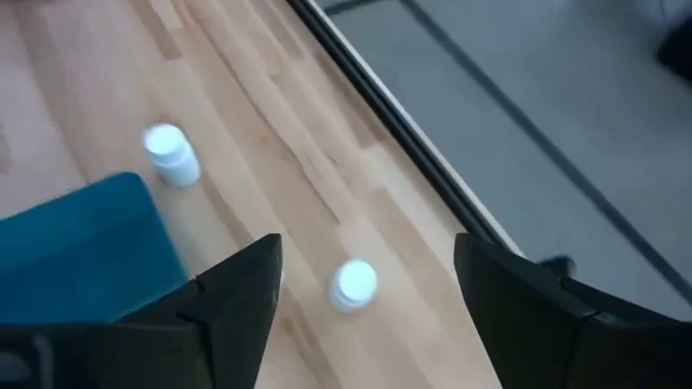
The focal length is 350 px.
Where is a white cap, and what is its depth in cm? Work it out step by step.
Position in the image: (164, 139)
Edge pixels: (156, 125), (175, 162)
Apparent span = sqrt((175 - 156)^2 + (162 - 125)^2) = 42 px
Real span: about 4.0 cm
Distance = focal length * real span / apparent span = 350 * 4.0 / 42 = 33.3 cm
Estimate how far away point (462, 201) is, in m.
0.429
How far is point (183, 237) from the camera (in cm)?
37.9
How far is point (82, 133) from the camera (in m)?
0.413
